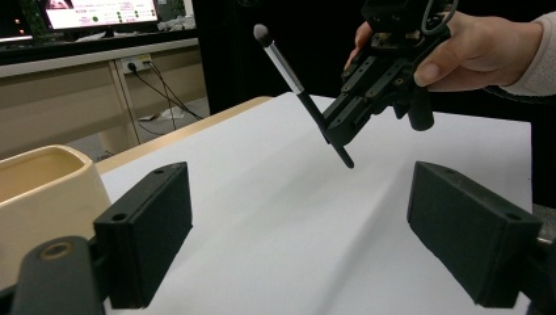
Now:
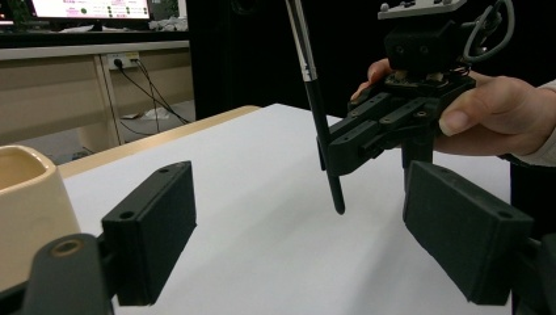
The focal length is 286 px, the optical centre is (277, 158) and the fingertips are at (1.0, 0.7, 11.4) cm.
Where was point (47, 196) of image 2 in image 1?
[87, 187]
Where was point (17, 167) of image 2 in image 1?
[58, 164]
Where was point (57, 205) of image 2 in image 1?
[96, 195]
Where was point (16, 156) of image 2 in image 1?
[56, 155]
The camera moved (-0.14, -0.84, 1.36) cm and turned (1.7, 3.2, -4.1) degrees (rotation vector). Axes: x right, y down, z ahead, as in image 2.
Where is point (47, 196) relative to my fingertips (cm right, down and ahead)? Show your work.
Match in image 1: (87, 187)
Lens distortion: small
Corrected for the turn = (87, 187) rotated by (-1.7, -3.2, 4.1) degrees = (60, 182)
Parallax in y = 182 - 196 = -14 px
Pixels from centre = 182 - 158 = 24 px
Depth = (focal length · move down - pixels from centre · move ahead) / parallax = (286 · (-0.84) - 24 · 1.36) / (-14) = (-240.24 - 32.64) / (-14) = -272.88 / (-14) = 19.5 cm
Right of the camera ≈ -15.9 cm
Down from the camera ≈ 2.6 cm
From the fingertips = (right, down, depth) - fingertips = (-15.9, 2.6, 19.5) - (1.0, 0.7, 11.4) = (-16.9, 1.9, 8.1) cm
Would closing now pinch that exact spot? no
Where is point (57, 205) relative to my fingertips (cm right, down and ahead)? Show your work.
Match in image 1: (96, 195)
Lens distortion: small
Corrected for the turn = (96, 195) rotated by (-1.7, -3.2, 4.1) degrees = (69, 191)
Parallax in y = 191 - 205 = -14 px
Pixels from centre = 191 - 158 = 33 px
Depth = (focal length · move down - pixels from centre · move ahead) / parallax = (286 · (-0.84) - 33 · 1.36) / (-14) = (-240.24 - 44.88) / (-14) = -285.12 / (-14) = 20.4 cm
Right of the camera ≈ -15.9 cm
Down from the camera ≈ 3.4 cm
From the fingertips = (right, down, depth) - fingertips = (-15.9, 3.4, 20.4) - (1.0, 0.7, 11.4) = (-16.9, 2.7, 9.0) cm
Would closing now pinch that exact spot? no
